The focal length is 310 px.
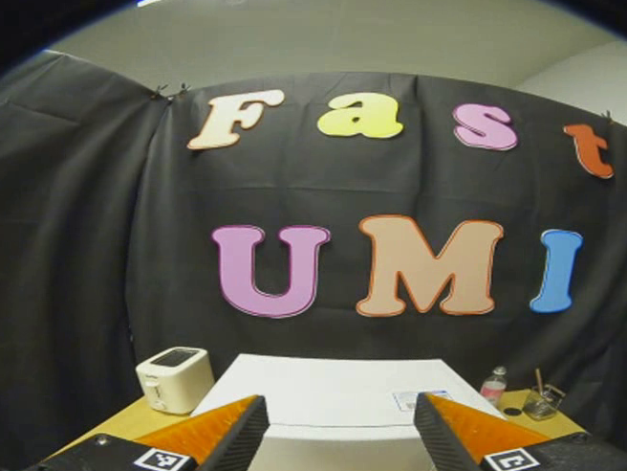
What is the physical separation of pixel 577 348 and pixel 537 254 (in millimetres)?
305

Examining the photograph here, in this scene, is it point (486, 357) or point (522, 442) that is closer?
point (522, 442)

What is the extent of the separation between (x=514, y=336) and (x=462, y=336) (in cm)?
13.7

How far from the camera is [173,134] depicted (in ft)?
2.40

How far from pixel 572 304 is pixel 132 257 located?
43.86 inches

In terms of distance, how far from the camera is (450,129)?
1.990ft

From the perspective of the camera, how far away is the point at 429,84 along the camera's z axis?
63.2 cm

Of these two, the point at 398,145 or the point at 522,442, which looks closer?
the point at 522,442

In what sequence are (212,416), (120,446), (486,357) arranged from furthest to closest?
(486,357) → (212,416) → (120,446)

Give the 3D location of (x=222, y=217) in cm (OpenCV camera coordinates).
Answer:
(-20.6, -5.0, 67.0)

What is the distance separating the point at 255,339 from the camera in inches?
23.92

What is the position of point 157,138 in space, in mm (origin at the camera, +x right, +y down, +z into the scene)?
(-443, -327, 750)

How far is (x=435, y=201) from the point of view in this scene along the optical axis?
1.942 ft

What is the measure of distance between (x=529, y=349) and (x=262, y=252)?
2.182 feet

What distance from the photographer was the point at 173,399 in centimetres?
43.5

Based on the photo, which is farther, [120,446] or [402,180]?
[402,180]

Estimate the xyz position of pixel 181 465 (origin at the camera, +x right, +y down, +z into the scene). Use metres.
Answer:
(-0.039, 0.068, 0.054)

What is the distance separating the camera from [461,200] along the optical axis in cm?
58.2

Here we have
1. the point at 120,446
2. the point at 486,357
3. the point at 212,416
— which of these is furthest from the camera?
the point at 486,357

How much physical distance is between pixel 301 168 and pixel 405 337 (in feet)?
1.52

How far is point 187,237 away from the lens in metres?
0.68

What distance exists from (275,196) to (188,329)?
39.3 centimetres

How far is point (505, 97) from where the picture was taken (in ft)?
2.02
